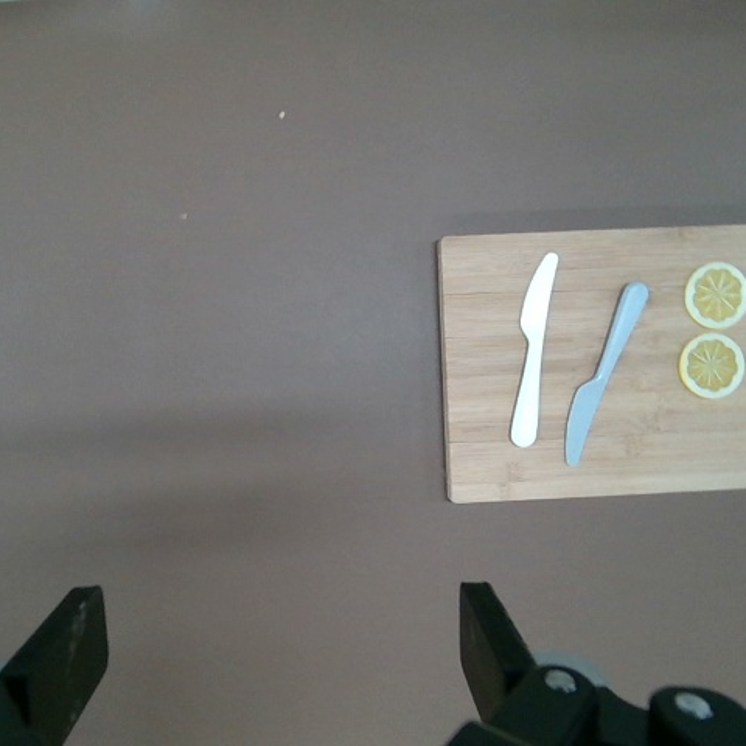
the white knife located at (541, 286) left-right offset - Right by 8.2 inches.
fingertip plane to the white knife located at (541, 286) - 14.8 inches.
